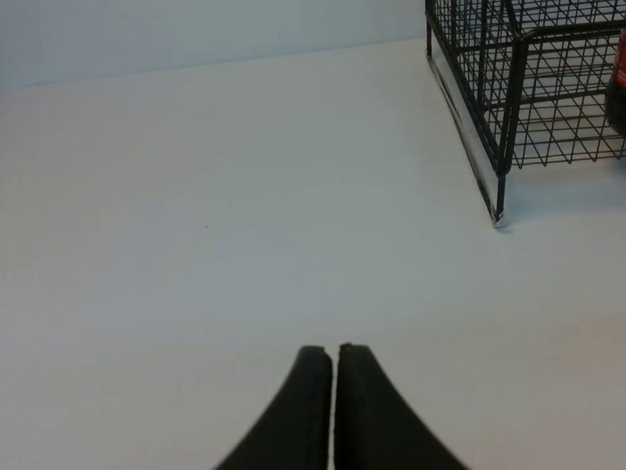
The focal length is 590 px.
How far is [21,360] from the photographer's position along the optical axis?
1.139 ft

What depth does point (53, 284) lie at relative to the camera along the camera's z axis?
395mm

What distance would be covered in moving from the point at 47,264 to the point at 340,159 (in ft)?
0.733

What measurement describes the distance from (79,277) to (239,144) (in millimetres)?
172

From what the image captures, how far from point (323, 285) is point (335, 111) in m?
0.209

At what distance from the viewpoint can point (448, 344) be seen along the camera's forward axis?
1.016ft

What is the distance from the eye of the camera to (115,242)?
418 mm

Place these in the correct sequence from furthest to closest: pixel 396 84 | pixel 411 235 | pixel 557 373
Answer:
pixel 396 84, pixel 411 235, pixel 557 373

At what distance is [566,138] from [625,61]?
0.315ft

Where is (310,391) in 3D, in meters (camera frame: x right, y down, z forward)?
(0.000, 0.025, 0.094)

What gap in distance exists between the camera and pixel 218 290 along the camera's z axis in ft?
1.204

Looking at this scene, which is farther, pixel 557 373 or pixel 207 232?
pixel 207 232

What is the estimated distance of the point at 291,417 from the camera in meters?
0.086

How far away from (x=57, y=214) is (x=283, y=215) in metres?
0.178

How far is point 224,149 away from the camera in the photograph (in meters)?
0.492

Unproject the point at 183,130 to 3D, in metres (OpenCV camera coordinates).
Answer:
(-0.114, -0.092, 0.524)

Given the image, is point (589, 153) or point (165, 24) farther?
point (165, 24)

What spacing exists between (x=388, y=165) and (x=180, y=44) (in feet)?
0.967

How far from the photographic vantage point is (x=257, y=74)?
58.9 centimetres

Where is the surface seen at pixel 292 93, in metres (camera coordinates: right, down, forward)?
(-0.019, -0.132, 0.548)

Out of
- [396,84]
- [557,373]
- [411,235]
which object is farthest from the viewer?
[396,84]

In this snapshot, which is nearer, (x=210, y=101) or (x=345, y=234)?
(x=345, y=234)

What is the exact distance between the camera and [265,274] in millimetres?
372
